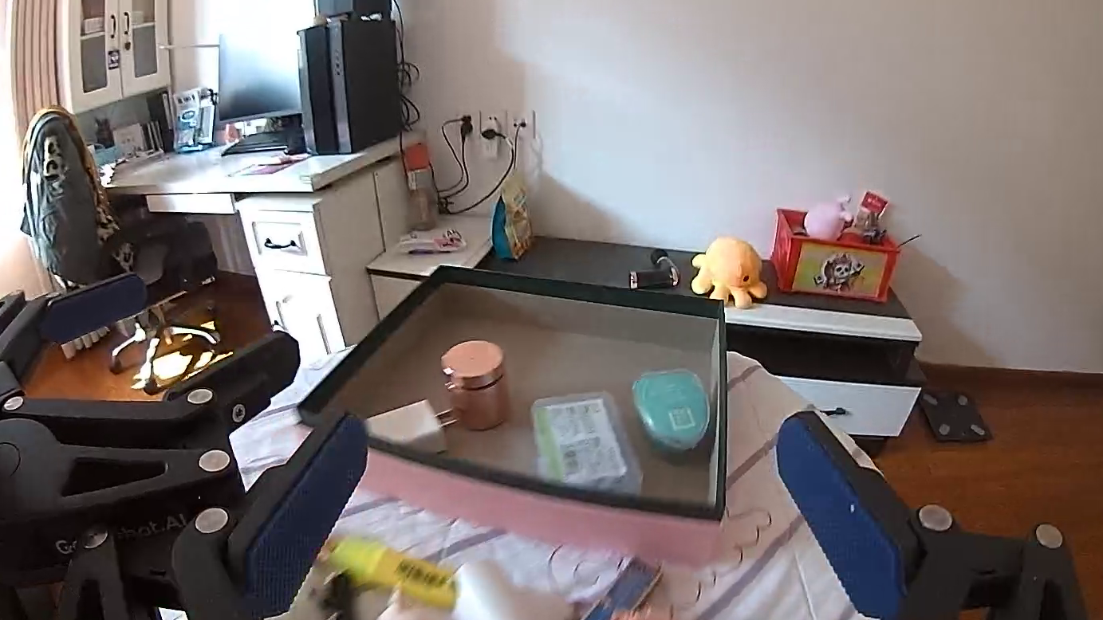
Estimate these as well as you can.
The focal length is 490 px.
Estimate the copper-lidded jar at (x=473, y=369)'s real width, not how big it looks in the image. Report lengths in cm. 4.4
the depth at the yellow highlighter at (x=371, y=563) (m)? 0.235
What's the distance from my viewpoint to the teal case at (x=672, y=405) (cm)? 33.9
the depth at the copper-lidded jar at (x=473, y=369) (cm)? 34.5
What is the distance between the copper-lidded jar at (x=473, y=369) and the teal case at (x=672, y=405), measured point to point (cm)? 14.5
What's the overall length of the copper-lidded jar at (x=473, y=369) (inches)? 2.7
